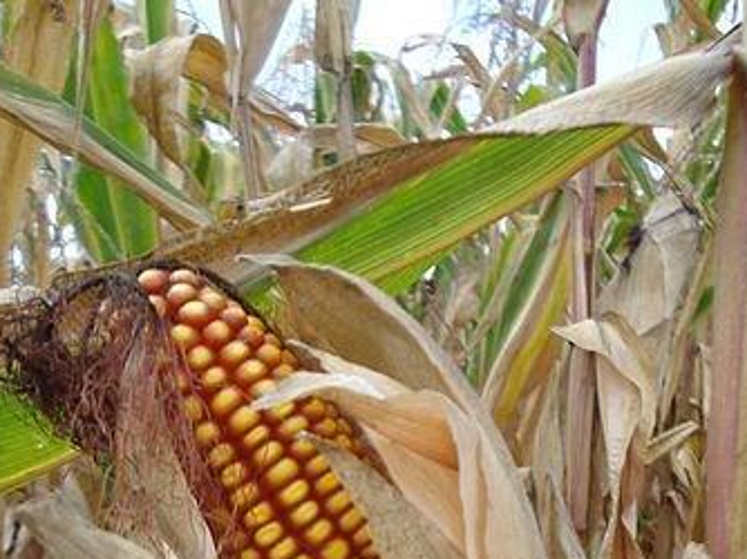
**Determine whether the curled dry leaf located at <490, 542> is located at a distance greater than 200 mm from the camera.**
yes

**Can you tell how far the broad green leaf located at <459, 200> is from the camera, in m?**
0.635 m

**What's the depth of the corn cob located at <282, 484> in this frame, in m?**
0.577 m

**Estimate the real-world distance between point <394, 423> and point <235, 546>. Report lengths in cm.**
6.1 cm

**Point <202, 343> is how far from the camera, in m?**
0.568 m

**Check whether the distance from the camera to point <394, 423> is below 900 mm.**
yes

